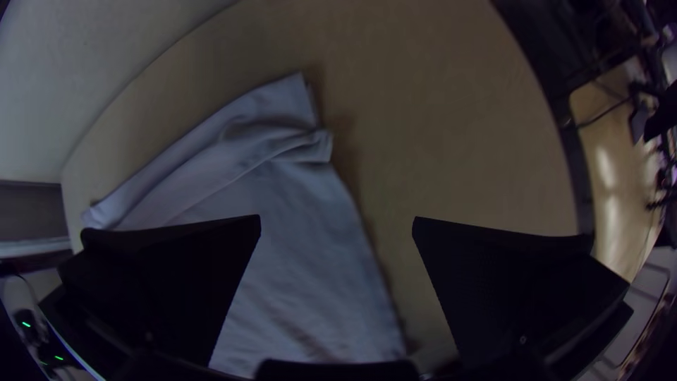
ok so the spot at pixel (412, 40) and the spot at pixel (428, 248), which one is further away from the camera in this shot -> The spot at pixel (412, 40) sits farther back.
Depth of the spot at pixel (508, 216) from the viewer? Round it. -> Its depth is about 0.24 meters.
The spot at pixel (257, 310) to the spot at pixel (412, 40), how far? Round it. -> roughly 0.41 meters
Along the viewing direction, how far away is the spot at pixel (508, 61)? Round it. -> The depth is 0.25 meters.
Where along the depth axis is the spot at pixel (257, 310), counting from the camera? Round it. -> That's 0.27 meters.
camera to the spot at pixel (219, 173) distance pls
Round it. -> Close to 0.28 meters.
